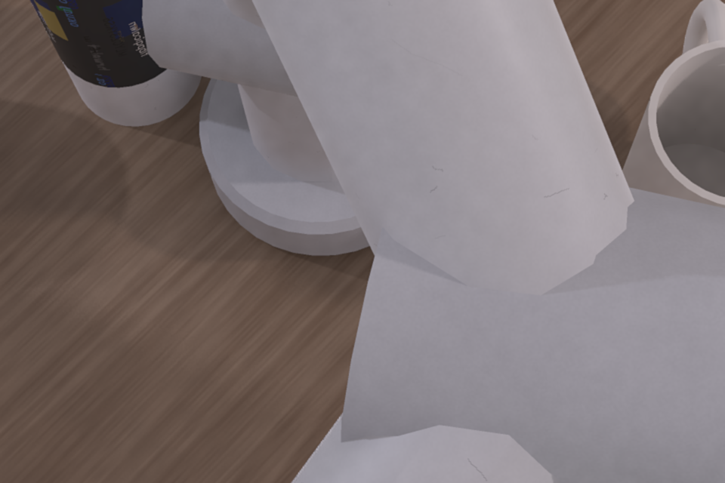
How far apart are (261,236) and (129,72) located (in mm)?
90

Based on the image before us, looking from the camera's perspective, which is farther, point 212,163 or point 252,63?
point 212,163

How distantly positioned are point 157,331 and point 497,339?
31.5cm

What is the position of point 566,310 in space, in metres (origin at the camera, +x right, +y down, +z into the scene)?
(0.044, 0.015, 0.293)

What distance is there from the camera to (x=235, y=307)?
588mm

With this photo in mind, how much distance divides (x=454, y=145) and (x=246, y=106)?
260mm

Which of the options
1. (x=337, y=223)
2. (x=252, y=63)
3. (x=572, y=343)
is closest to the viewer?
(x=572, y=343)

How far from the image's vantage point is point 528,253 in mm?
291

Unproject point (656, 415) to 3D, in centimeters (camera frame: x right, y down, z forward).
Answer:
(6.3, 3.7, 29.0)

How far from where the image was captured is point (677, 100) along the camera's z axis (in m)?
0.55

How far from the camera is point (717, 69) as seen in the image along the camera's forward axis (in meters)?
0.53

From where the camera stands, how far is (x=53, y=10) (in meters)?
0.52

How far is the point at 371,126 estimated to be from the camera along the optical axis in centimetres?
28.6

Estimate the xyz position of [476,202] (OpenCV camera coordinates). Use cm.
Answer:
(2.4, -0.8, 28.7)

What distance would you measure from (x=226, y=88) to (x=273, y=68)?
13.4 centimetres

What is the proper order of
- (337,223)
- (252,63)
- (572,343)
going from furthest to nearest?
1. (337,223)
2. (252,63)
3. (572,343)

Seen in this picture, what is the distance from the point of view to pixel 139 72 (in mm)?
571

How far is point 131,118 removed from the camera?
611mm

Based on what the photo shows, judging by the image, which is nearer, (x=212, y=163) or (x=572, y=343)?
(x=572, y=343)

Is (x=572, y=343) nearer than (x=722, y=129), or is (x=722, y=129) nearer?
(x=572, y=343)

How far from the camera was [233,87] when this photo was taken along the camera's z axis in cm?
58.4

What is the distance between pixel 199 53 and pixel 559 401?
0.21m

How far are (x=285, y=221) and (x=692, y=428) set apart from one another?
29.7 cm
